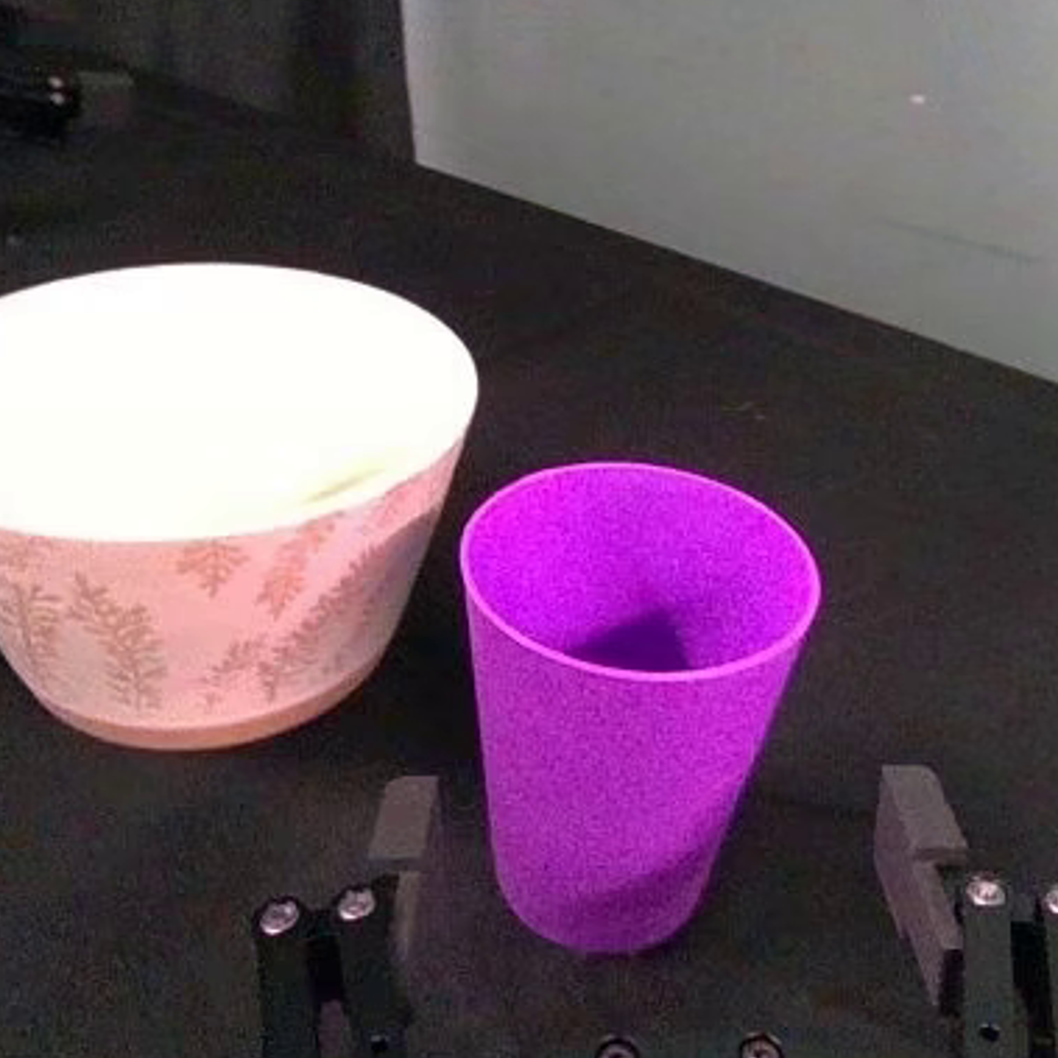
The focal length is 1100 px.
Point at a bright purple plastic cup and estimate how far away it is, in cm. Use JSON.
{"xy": [646, 598], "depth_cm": 23.2}
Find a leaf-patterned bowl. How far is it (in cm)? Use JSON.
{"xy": [174, 473], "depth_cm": 31.6}
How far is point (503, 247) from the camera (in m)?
0.551
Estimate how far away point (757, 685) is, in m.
0.176
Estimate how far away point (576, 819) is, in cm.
19.1
